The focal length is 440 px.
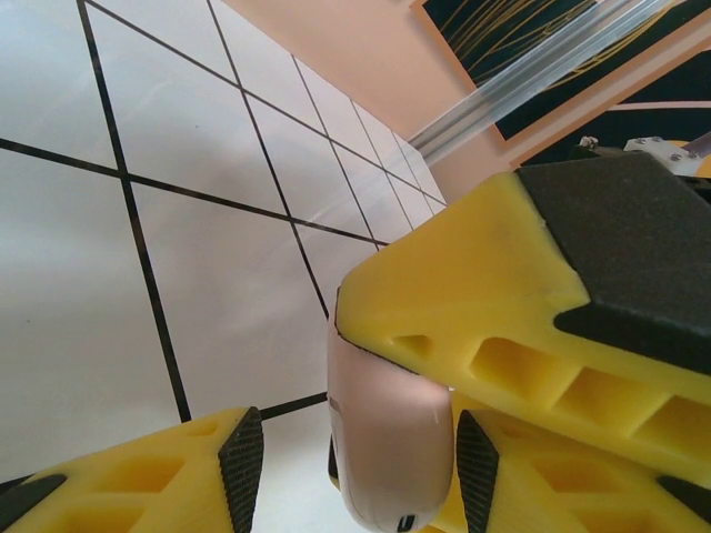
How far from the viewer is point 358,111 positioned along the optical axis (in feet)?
1.586

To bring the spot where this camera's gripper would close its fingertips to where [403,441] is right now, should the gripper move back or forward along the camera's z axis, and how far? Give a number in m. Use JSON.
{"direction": "back", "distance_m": 0.020}

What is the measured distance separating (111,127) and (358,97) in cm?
40.7

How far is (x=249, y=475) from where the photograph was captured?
0.089 m

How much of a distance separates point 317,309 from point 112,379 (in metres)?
0.115

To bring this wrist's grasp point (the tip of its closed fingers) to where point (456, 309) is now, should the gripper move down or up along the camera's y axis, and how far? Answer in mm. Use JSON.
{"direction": "up", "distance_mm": 28}

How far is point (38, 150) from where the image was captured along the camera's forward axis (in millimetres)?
143

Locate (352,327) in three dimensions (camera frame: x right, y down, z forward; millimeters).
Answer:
(0, 10, 73)

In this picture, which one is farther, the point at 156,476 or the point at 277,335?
the point at 277,335

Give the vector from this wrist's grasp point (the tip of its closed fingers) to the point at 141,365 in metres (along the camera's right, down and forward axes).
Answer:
(-0.067, -0.004, 0.042)

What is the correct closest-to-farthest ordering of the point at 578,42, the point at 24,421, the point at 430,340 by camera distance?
1. the point at 430,340
2. the point at 24,421
3. the point at 578,42

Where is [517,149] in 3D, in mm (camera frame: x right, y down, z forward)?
(239, -175, 639)

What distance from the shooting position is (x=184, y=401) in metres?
0.142

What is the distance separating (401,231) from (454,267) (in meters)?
0.339

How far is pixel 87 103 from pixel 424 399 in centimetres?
17.4

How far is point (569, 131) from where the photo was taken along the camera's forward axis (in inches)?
23.78

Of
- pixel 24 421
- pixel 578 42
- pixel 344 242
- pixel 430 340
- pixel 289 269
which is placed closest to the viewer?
pixel 430 340

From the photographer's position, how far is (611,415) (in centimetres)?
6.2

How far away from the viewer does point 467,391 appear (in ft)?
0.229

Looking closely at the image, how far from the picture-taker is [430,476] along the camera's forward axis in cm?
7.5

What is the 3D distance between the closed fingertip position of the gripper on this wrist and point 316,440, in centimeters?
9.6

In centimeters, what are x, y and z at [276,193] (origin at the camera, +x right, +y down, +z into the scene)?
(-4.5, -4.3, 25.4)

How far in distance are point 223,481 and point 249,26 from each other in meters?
0.363

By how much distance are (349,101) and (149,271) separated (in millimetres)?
373

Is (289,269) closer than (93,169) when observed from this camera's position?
No

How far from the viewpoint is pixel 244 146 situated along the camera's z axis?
0.824ft

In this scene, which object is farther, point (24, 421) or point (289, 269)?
point (289, 269)
